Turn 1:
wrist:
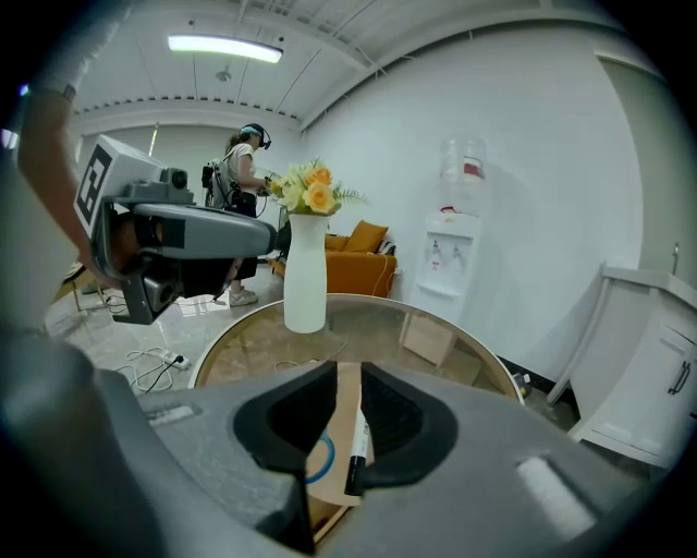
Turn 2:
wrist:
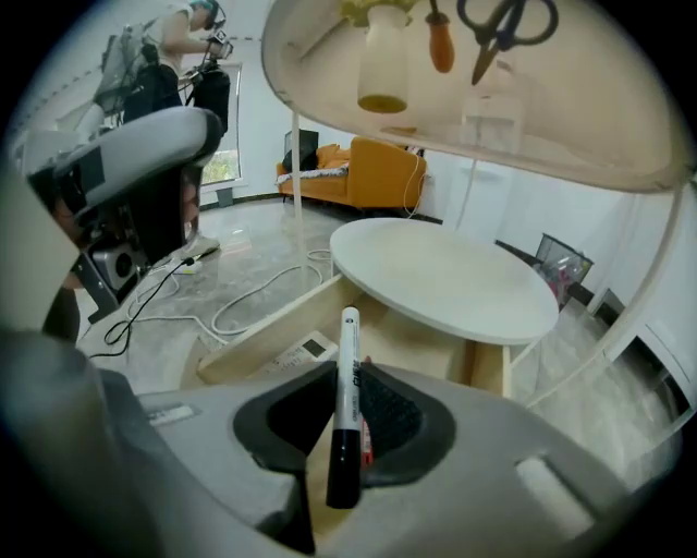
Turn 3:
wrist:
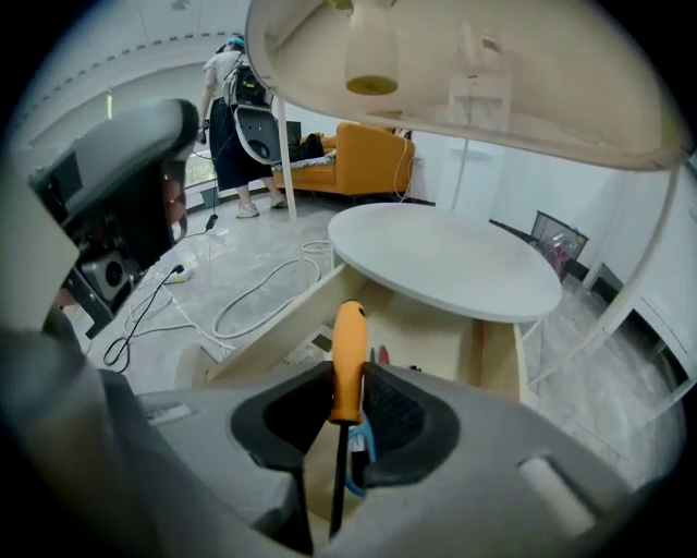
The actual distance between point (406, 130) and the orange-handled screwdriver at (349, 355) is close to 156 centimeters.
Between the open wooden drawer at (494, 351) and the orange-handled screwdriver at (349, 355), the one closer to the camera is the orange-handled screwdriver.
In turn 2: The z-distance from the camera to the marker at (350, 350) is 12 centimeters.
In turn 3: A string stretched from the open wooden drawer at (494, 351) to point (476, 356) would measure 3 centimeters.
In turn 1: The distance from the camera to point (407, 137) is 115 centimeters.
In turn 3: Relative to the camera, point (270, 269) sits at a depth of 54 centimeters.
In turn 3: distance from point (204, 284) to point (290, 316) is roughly 55 centimeters
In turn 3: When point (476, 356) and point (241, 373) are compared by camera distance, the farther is point (476, 356).
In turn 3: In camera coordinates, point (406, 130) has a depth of 98 centimeters.
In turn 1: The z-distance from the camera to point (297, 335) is 33 centimeters.
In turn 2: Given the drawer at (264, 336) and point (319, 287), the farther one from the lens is point (319, 287).
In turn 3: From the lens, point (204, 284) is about 47 centimeters away.
